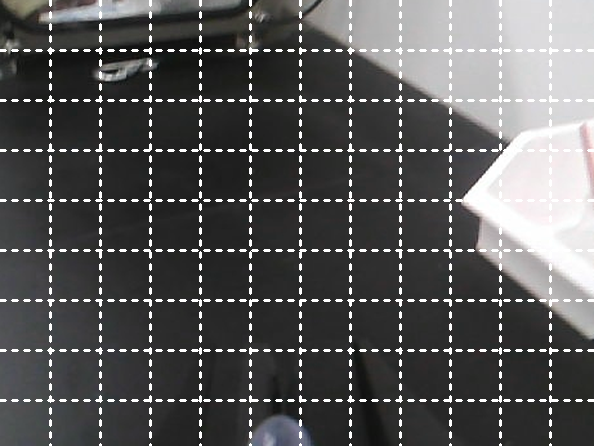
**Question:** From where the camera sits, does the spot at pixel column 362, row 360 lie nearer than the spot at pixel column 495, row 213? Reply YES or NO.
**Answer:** YES

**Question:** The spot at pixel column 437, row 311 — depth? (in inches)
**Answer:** 21

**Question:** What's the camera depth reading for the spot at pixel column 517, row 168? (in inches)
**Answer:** 22

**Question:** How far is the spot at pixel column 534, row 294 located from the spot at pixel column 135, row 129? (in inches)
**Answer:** 19

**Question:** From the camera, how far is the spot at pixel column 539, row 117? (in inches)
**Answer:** 30

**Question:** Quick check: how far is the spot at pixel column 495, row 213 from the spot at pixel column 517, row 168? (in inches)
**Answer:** 2

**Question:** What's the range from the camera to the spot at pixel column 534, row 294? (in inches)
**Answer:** 22

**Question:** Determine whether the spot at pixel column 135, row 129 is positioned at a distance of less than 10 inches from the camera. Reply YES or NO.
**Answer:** NO

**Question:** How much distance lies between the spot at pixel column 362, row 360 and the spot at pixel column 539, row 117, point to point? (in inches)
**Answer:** 29

